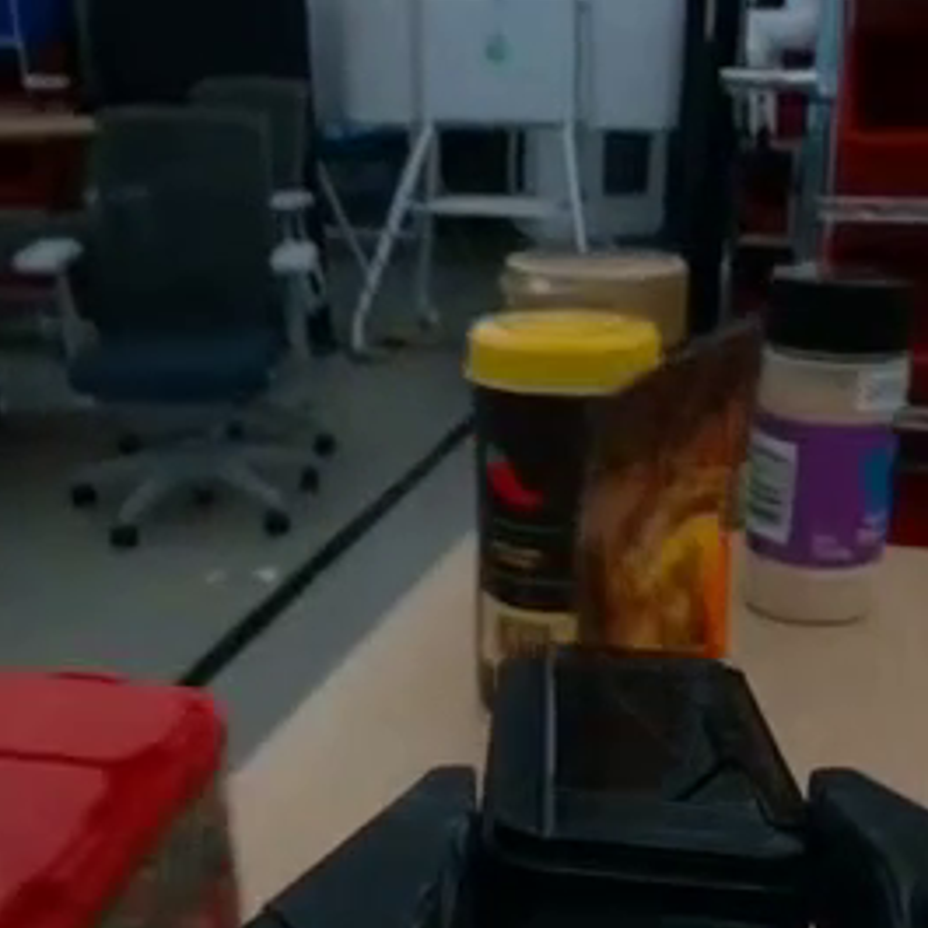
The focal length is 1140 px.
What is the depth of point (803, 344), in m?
0.34
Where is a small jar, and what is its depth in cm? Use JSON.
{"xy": [842, 320], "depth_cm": 33.3}
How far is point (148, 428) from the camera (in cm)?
351.2
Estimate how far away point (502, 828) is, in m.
0.10
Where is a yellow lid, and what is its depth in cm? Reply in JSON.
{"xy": [544, 351], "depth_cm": 26.6}
